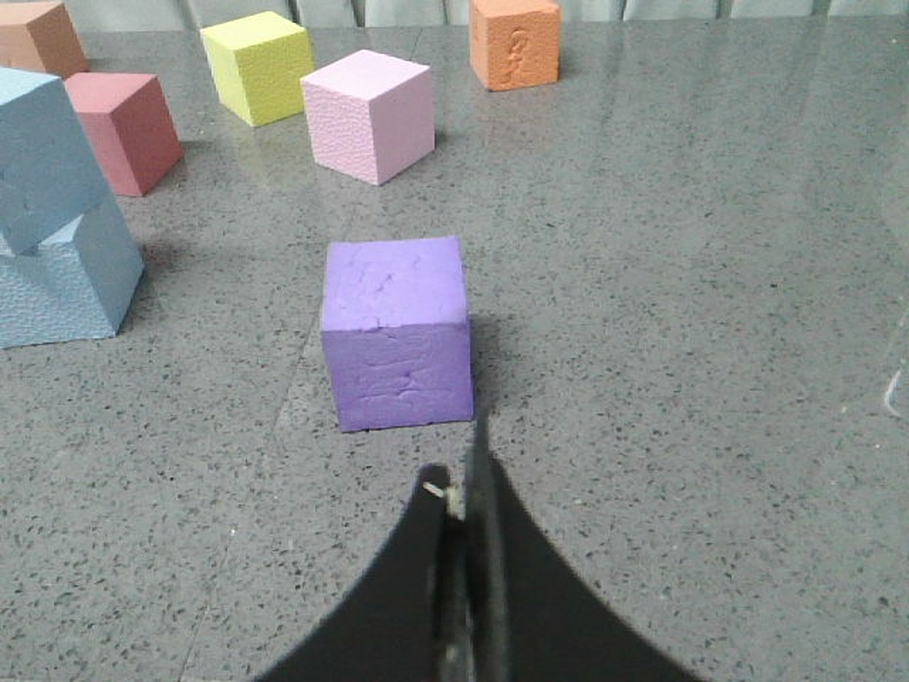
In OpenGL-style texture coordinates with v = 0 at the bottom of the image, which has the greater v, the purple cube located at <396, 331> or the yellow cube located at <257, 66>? the yellow cube
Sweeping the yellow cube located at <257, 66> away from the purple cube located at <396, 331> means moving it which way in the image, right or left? left
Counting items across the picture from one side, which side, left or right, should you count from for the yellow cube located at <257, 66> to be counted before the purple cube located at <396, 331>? left
